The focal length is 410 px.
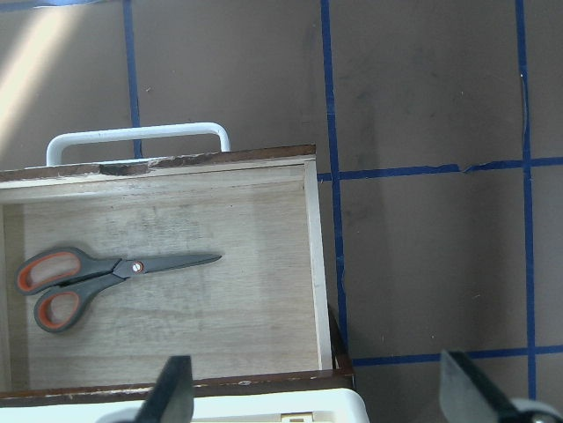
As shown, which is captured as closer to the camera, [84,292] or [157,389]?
[157,389]

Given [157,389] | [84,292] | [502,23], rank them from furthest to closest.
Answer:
[502,23] > [84,292] > [157,389]

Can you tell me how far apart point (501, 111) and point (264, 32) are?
302 mm

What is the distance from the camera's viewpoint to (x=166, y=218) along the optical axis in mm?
395

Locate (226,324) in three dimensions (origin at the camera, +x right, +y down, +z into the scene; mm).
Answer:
(-53, 106, 388)

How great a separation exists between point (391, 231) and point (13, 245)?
0.411m

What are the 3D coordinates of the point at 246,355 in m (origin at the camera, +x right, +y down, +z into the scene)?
(-0.034, 0.135, 0.388)

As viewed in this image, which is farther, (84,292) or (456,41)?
(456,41)

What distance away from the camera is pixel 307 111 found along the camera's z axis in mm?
497

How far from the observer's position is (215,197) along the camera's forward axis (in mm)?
395

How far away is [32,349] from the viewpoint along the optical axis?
391mm

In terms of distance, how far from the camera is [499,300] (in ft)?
1.667

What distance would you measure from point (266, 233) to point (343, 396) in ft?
0.517

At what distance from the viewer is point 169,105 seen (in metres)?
0.499

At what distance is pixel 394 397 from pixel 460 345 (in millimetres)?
105

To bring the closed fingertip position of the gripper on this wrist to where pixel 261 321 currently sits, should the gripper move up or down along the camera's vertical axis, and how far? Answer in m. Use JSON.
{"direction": "down", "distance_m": 0.045}

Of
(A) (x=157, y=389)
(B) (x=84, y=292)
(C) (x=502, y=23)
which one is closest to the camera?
(A) (x=157, y=389)

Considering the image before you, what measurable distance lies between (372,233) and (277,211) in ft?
0.539

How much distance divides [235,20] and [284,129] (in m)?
0.143

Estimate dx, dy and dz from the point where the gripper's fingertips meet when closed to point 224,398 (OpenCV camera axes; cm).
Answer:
(-5.5, 8.0, 14.2)

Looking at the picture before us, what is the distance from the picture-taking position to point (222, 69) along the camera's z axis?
19.50 inches

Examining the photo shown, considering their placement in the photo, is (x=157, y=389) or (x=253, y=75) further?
(x=253, y=75)

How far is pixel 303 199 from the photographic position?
389mm

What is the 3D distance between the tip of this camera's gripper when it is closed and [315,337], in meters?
0.234

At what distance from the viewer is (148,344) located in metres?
0.388

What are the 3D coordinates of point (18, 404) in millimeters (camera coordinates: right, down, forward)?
(-196, 142, 301)

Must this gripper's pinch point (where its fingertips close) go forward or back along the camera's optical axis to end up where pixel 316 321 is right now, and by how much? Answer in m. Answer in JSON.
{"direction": "forward", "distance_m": 0.207}
